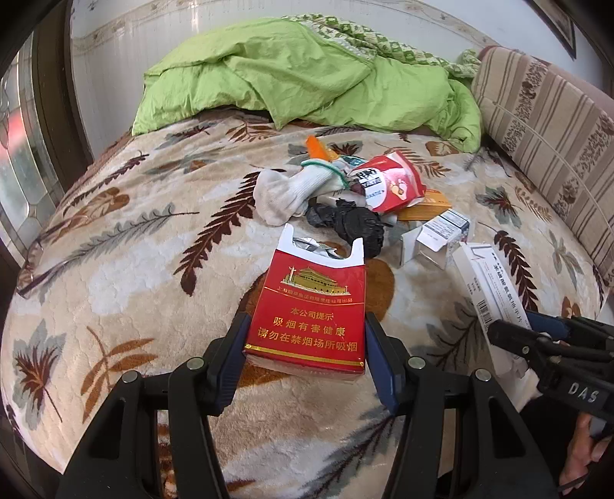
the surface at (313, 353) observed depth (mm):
99
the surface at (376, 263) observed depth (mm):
225
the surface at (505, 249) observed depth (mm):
249
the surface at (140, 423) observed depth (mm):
45
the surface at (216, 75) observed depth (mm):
416
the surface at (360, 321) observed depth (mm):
110
